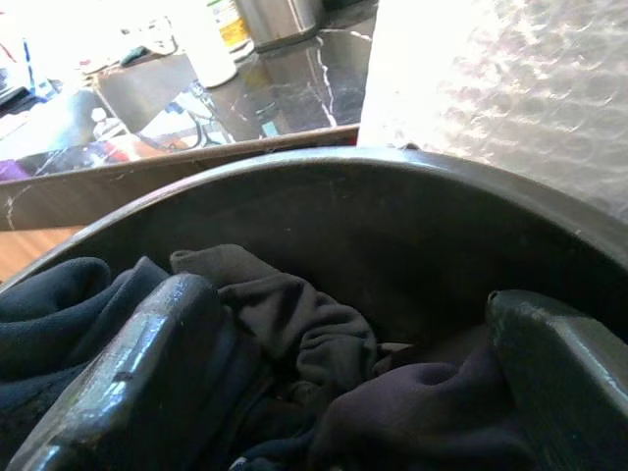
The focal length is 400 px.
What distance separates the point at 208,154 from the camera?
420mm

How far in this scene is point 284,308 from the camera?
18.1 centimetres

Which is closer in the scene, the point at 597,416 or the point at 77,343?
the point at 597,416

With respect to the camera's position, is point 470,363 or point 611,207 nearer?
point 470,363

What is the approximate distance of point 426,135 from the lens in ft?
0.54

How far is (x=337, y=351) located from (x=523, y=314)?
97 mm

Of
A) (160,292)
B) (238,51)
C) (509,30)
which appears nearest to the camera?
(160,292)

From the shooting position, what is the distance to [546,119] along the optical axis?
0.12 m

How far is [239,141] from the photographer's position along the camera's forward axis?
43.3 centimetres

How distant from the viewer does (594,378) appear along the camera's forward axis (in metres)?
0.06

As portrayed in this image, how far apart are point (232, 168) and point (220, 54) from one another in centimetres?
47.0

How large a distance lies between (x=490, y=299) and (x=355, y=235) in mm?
80

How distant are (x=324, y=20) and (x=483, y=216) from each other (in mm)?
607

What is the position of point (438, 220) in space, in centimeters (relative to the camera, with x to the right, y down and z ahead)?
(4.2, -0.5, 14.0)

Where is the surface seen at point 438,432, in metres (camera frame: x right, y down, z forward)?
(0.028, 0.046, 0.093)

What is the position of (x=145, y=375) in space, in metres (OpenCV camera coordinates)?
(-0.027, 0.022, 0.064)

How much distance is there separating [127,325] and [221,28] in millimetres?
626

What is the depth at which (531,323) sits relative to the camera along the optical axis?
0.08 metres

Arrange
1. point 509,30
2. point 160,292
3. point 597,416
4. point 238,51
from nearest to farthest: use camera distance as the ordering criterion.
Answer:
point 597,416, point 160,292, point 509,30, point 238,51

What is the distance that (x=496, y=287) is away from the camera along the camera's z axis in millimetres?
136

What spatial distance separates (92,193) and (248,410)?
20.16 inches

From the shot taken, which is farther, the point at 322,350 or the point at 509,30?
the point at 322,350

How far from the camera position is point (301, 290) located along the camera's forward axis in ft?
0.61
